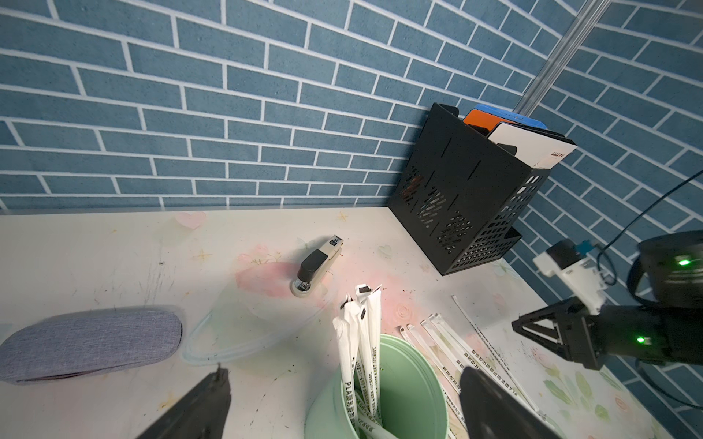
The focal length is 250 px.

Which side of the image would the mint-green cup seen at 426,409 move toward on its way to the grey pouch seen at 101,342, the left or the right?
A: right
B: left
B: left

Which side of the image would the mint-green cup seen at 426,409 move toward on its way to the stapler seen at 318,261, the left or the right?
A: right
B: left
B: left

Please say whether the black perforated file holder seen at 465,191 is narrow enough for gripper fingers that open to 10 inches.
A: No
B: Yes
A: No

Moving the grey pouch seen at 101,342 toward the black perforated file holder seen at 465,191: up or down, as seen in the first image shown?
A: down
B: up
B: up

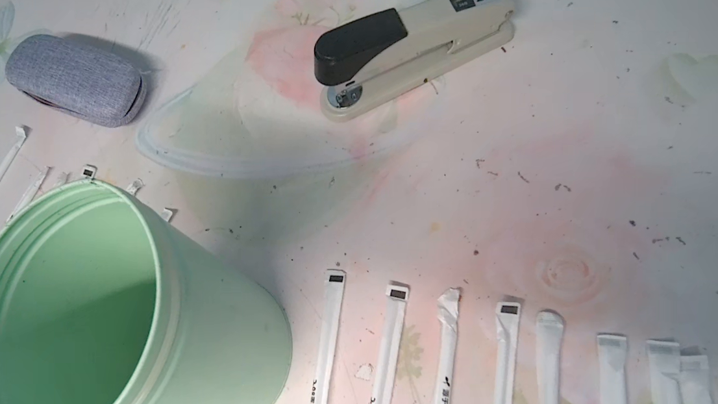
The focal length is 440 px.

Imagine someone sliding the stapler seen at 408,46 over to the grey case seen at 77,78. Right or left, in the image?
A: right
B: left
B: left

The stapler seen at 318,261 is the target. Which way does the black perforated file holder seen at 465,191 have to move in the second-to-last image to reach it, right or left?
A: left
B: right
A: left

